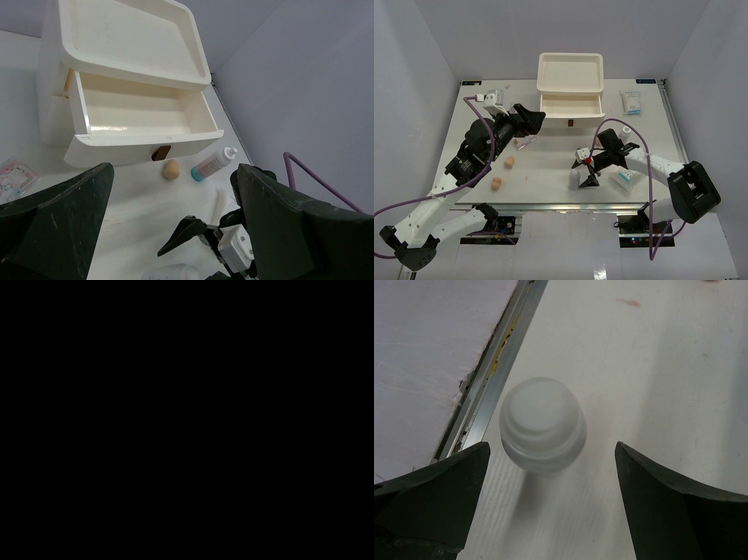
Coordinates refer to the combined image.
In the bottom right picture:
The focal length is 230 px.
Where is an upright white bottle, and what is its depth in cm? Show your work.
Location: (543, 426)
Edge pixels: (521, 382), (561, 470)
Size in pixels = √((561 − 521)² + (470 − 382)²) = 97 px
Physical size ≈ 10.1 cm
Distance from the camera = focal length × physical size ÷ size in pixels = 230 × 10.1 ÷ 97 = 23.9 cm
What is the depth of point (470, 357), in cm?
24.9
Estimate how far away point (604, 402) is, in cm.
24.2
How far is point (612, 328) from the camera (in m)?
0.265
